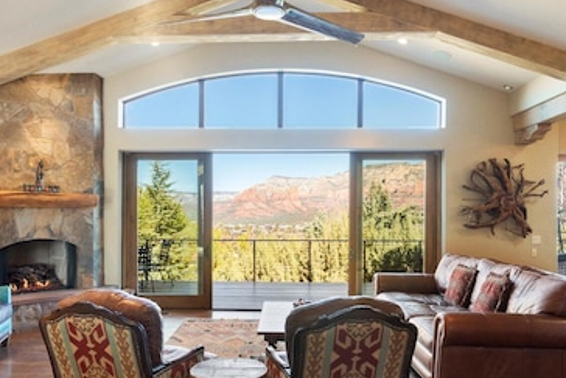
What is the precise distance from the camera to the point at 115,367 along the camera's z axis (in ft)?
8.55

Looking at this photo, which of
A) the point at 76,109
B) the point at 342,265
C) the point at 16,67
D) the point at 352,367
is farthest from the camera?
the point at 342,265

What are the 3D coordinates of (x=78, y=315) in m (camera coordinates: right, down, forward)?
(-1.16, 0.72, 2.61)

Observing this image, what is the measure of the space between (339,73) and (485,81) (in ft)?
6.77

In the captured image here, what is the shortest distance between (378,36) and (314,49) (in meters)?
1.69

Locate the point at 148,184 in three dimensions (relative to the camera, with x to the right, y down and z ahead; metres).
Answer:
(-2.08, -0.06, 7.28)

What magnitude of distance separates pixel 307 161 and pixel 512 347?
21.2 ft

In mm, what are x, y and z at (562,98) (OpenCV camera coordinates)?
(3189, -1015, 5562)

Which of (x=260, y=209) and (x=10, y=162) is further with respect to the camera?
(x=260, y=209)

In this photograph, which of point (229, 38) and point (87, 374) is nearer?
point (87, 374)

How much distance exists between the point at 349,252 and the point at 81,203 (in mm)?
3920

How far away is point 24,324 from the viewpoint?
5771 millimetres

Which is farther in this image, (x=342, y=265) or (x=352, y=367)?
(x=342, y=265)

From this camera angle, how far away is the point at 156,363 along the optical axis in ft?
9.01

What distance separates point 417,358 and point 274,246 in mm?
5122

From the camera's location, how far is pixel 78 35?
5.52 metres

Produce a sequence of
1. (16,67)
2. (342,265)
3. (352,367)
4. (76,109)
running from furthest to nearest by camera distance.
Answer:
(342,265)
(76,109)
(16,67)
(352,367)

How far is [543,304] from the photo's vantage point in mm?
3629

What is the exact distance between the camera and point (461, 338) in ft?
11.3

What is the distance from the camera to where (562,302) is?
3.58 meters

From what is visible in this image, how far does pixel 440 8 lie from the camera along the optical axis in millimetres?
5200

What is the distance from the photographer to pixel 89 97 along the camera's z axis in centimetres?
675

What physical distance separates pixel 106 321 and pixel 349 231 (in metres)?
5.05
